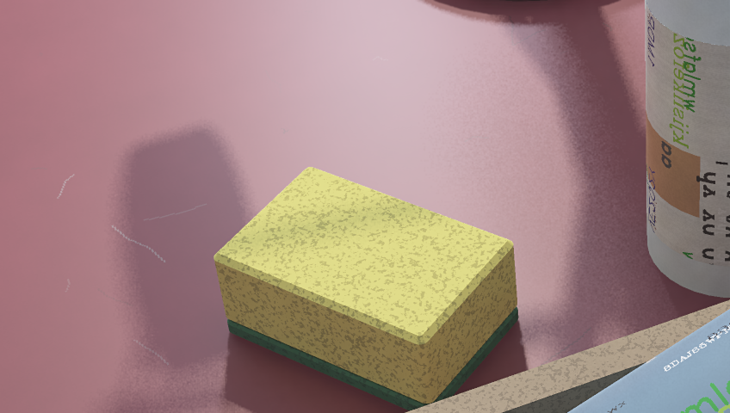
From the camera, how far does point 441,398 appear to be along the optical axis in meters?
0.625

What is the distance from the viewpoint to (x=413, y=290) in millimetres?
619

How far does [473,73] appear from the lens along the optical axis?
77.2 cm

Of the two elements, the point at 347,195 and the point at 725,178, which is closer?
the point at 725,178

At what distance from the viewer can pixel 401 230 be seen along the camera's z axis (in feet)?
2.110

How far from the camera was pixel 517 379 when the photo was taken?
46.8 cm

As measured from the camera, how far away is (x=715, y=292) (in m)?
0.655

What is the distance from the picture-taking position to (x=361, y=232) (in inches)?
25.36

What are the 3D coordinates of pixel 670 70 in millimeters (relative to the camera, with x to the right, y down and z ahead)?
(100, -45, 606)

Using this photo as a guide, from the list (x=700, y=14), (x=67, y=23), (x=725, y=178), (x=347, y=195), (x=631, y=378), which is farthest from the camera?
(x=67, y=23)

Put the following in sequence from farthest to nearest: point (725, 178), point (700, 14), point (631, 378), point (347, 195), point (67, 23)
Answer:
1. point (67, 23)
2. point (347, 195)
3. point (725, 178)
4. point (700, 14)
5. point (631, 378)

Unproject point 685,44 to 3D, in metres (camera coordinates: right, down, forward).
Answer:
(0.102, -0.052, 0.593)

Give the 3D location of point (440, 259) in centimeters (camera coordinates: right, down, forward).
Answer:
(2.6, 1.8, 62.9)

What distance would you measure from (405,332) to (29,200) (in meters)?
0.202

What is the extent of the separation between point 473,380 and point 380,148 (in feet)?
0.447

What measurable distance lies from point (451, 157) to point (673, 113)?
5.31 inches

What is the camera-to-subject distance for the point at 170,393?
64.7 centimetres

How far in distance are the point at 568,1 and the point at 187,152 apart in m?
0.182

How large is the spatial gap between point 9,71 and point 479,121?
21.1cm

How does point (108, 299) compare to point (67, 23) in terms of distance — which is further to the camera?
point (67, 23)

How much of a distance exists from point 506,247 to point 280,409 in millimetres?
95

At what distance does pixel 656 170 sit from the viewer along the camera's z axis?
0.642m
